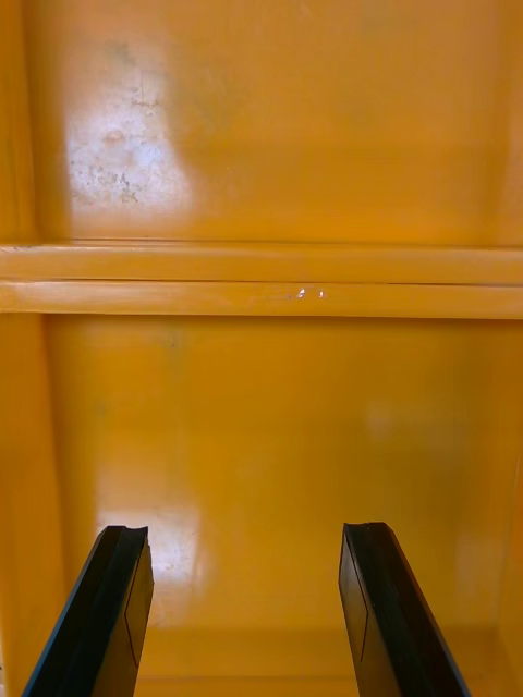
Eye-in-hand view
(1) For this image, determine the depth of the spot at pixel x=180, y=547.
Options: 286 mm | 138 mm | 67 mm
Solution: 286 mm
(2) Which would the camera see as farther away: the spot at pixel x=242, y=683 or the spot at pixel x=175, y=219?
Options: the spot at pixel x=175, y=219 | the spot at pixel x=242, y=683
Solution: the spot at pixel x=242, y=683
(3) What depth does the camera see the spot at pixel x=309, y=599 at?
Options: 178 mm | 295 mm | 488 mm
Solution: 295 mm
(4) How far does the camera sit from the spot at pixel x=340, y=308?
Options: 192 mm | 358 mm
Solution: 192 mm
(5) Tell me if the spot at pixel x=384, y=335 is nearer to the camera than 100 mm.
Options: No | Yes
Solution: No
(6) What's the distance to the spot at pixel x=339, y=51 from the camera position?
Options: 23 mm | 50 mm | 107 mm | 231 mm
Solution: 231 mm
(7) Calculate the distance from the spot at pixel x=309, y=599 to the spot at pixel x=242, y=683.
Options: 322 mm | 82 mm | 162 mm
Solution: 82 mm
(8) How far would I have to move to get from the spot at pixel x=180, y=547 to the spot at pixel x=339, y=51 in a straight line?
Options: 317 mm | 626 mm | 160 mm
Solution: 317 mm
